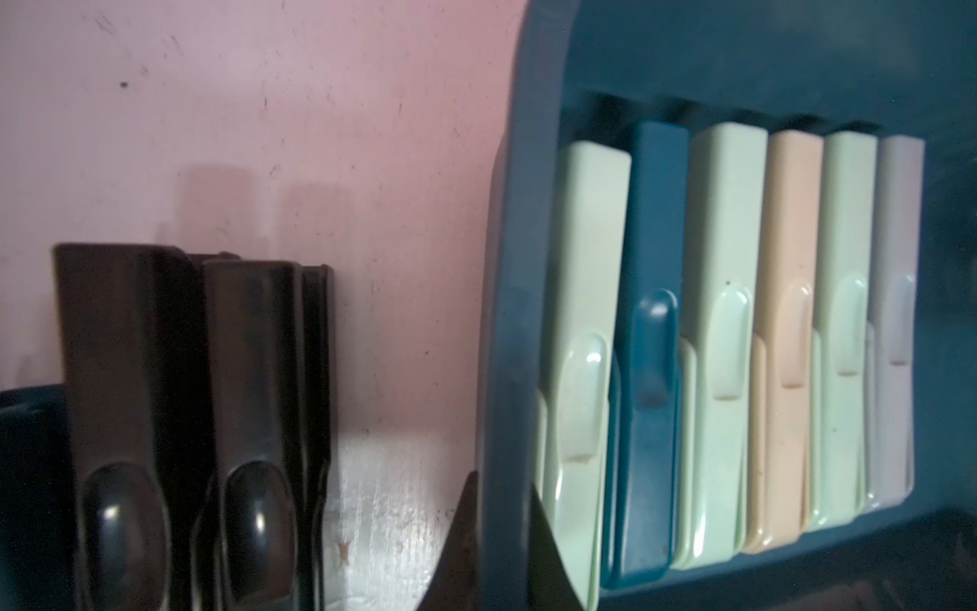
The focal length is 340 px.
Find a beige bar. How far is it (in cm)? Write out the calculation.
Position in the image: (792, 187)
Opposite edges: (773, 547), (793, 131)
Apparent size = sqrt((793 - 773)^2 + (547 - 131)^2) = 416 px
True size: about 14.1 cm
Distance from the camera = focal length * true size / apparent size = 340 * 14.1 / 416 = 11.5 cm
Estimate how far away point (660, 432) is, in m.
0.113
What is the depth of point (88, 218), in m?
0.101
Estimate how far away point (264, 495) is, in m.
0.084
